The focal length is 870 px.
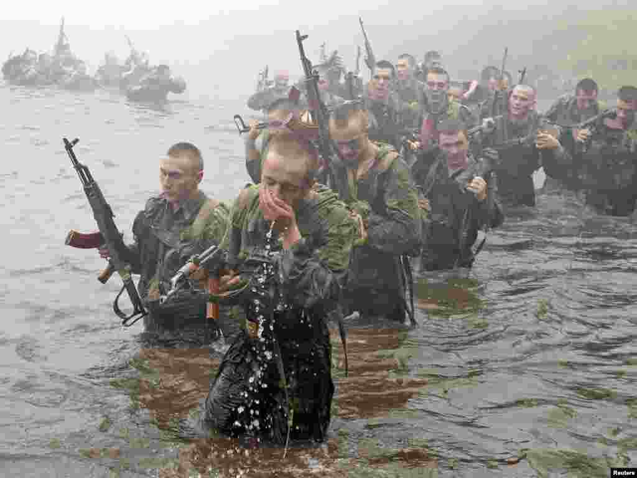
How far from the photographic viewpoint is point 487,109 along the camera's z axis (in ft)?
49.6

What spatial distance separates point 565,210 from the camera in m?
14.4

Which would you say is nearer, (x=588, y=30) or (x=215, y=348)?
(x=215, y=348)

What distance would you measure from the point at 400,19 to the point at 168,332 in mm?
53156

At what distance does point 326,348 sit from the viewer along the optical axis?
513cm

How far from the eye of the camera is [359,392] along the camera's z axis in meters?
6.58

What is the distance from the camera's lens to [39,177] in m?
18.3

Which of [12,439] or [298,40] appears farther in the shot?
[298,40]

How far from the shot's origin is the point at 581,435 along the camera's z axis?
5977mm

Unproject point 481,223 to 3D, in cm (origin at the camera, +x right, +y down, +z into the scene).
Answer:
(180, -17, 959)

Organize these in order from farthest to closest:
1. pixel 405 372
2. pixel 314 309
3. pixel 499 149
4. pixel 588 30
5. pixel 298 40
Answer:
pixel 588 30 > pixel 499 149 > pixel 298 40 > pixel 405 372 > pixel 314 309

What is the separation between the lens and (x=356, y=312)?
800cm

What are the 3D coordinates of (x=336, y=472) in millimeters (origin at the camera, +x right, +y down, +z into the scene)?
(104, 1374, 5102)

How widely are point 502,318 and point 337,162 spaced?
2.61m

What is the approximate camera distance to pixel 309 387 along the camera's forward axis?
16.7 ft

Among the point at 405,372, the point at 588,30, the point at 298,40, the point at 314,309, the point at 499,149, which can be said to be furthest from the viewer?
the point at 588,30

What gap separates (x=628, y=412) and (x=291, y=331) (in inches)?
114

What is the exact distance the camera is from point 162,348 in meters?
7.23

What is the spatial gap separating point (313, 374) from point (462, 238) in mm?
4949

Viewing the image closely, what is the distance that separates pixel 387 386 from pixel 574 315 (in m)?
3.11

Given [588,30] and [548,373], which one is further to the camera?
[588,30]

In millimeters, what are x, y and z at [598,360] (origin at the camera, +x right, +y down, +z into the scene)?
(2463, 1071, 7641)

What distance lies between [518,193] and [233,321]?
761 cm
